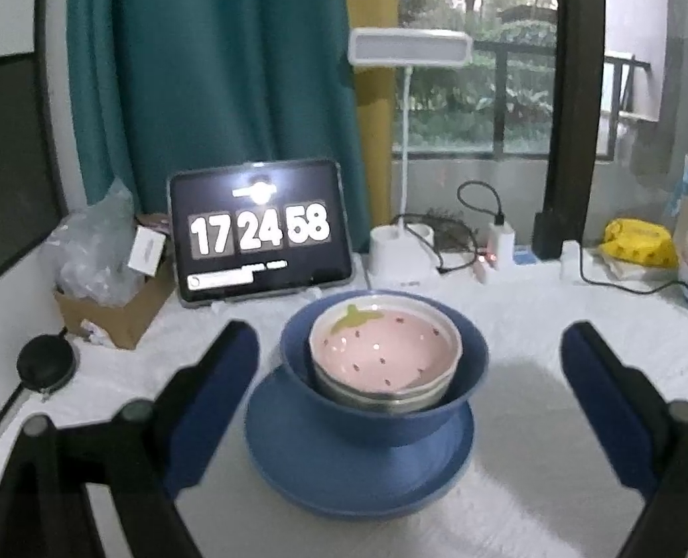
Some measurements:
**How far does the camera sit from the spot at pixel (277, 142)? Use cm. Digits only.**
57.1

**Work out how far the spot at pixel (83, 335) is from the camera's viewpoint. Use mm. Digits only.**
454

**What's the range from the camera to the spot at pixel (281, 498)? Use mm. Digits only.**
303

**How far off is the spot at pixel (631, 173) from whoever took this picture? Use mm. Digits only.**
661

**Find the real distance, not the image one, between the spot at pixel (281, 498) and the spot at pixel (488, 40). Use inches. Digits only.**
28.2

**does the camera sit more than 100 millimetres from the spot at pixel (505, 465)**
yes

